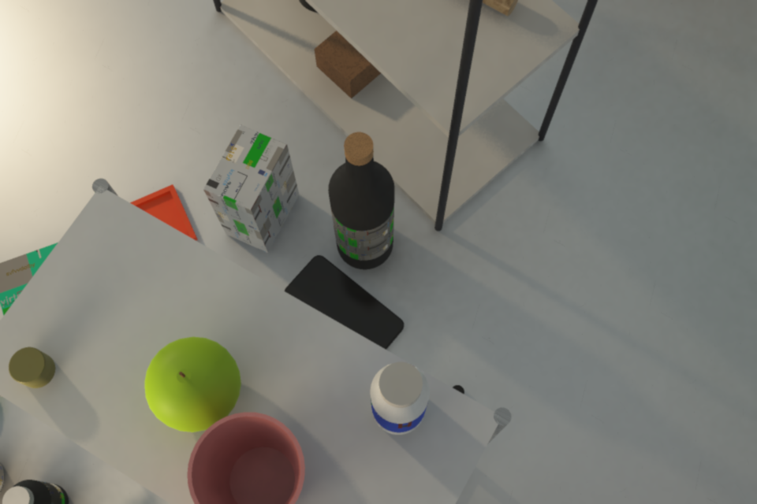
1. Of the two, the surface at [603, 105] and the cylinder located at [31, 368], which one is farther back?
The surface at [603, 105].
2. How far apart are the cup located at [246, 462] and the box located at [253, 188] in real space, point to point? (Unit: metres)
About 0.420 meters.
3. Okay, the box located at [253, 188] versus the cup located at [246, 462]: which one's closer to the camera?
The cup.
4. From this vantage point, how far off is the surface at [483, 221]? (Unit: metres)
About 1.188 meters.
